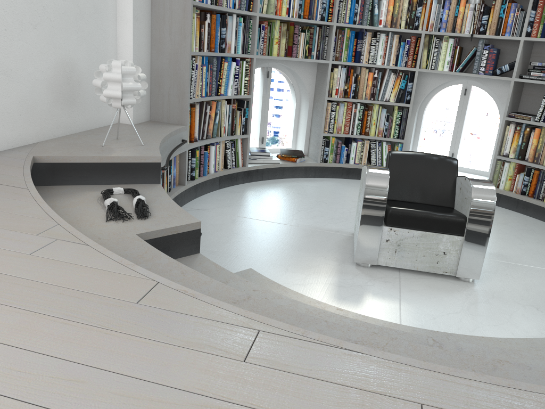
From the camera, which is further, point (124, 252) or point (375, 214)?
point (375, 214)

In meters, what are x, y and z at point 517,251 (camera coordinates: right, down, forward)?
(1.94, 0.48, 3.73)

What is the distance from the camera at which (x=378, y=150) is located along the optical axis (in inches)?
210

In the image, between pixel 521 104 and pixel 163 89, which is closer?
pixel 163 89

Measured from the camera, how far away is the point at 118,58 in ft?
11.8

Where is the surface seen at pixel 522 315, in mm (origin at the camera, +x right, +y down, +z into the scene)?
(1473, 733, 2776)

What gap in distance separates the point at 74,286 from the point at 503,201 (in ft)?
14.9

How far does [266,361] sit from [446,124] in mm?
29290

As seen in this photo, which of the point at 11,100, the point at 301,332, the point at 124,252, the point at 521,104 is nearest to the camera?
the point at 301,332

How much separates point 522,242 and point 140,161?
3138 millimetres

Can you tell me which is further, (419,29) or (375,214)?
(419,29)

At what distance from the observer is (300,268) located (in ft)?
10.2

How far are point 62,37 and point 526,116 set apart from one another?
4107 mm

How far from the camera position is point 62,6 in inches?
115

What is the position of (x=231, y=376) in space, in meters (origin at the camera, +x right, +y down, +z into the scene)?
(-0.09, 0.40, 1.02)

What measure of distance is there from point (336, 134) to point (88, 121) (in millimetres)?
2749

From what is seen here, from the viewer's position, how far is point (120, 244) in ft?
6.60

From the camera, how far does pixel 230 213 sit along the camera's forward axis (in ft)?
13.1

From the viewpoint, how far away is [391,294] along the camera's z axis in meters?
2.87

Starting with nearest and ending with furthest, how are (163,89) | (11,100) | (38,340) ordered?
(38,340) → (11,100) → (163,89)

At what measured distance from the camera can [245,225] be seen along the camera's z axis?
376 cm

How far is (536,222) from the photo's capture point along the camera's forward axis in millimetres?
4474

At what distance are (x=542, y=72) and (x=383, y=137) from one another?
1625 mm
